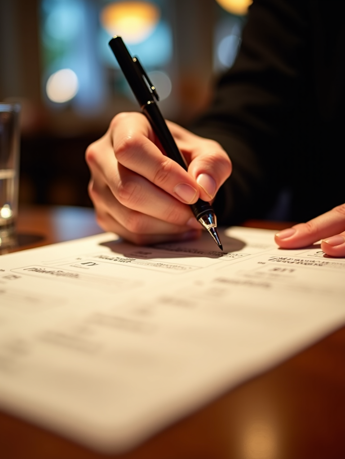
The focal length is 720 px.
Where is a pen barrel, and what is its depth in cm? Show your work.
Pixel: (172, 151)
Endpoints: (148, 103), (205, 214)
Span in pixels = sqrt((205 - 148)^2 + (214 - 103)^2) = 125 px
Actual span ≈ 6.7 cm
Distance = focal length * actual span / span in pixels = 720 * 6.7 / 125 = 38.6 cm
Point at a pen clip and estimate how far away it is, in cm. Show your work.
Pixel: (146, 78)
Endpoints: (134, 57), (158, 99)
Span in pixels = sqrt((158 - 134)^2 + (99 - 57)^2) = 48 px
Actual span ≈ 2.7 cm
Distance = focal length * actual span / span in pixels = 720 * 2.7 / 48 = 40.5 cm
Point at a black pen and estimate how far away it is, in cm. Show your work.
Pixel: (158, 125)
Endpoints: (114, 36), (221, 249)
Span in pixels = sqrt((221 - 114)^2 + (249 - 36)^2) = 238 px
Actual span ≈ 13.1 cm
Distance = focal length * actual span / span in pixels = 720 * 13.1 / 238 = 39.6 cm
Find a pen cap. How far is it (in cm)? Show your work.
Pixel: (131, 71)
Endpoints: (113, 37), (147, 102)
Span in pixels = sqrt((147 - 113)^2 + (102 - 37)^2) = 73 px
Actual span ≈ 4.0 cm
Distance = focal length * actual span / span in pixels = 720 * 4.0 / 73 = 39.5 cm
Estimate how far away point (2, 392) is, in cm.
24.5
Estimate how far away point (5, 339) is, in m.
0.271
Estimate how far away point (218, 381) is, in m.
0.245
